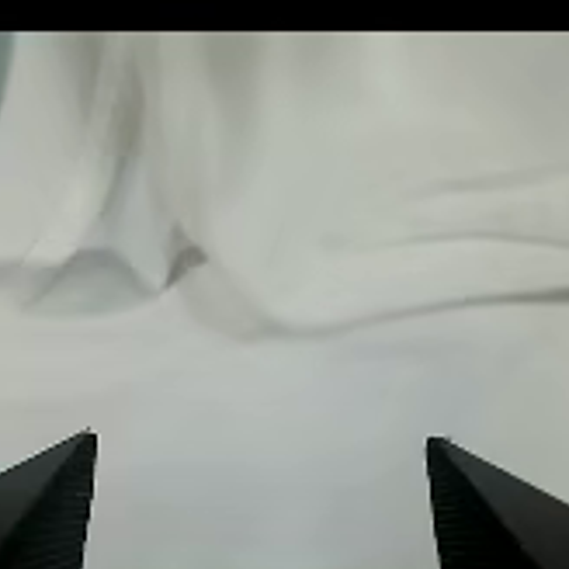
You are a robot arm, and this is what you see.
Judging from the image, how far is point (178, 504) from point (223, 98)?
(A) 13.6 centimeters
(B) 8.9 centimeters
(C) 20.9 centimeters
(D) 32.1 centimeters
A
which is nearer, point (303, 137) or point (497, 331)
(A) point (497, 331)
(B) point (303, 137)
B
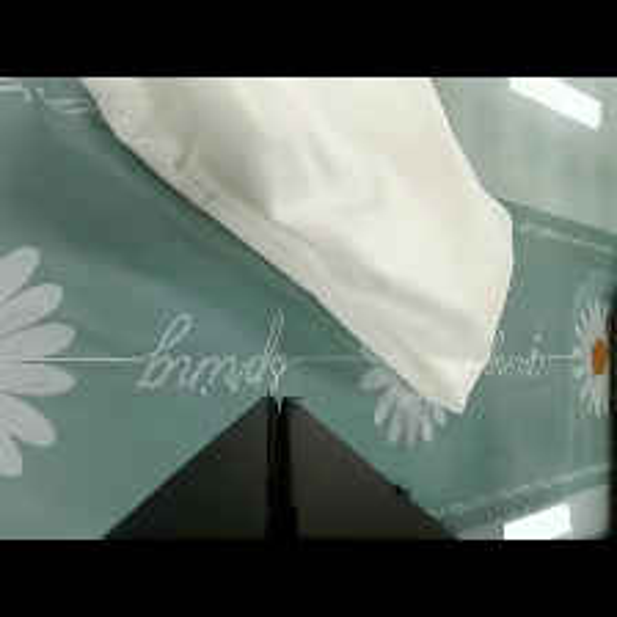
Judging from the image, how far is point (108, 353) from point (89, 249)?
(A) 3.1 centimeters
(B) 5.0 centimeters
B
